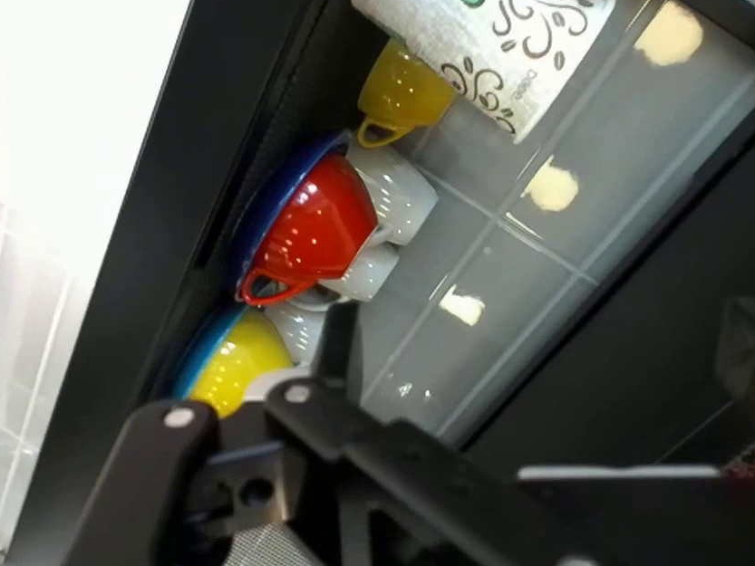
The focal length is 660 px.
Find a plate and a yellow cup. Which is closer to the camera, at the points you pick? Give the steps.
Plate: pixel (288, 177), depth ≈ 38.7 cm
Yellow cup: pixel (404, 96), depth ≈ 53.8 cm
Comparison: 38.7 < 53.8
Closer: plate
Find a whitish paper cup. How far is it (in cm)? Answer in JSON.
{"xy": [498, 21], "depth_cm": 31.2}
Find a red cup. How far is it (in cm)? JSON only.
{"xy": [324, 225], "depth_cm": 41.1}
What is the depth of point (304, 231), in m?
0.408
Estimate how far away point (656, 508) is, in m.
0.089
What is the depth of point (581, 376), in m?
0.680
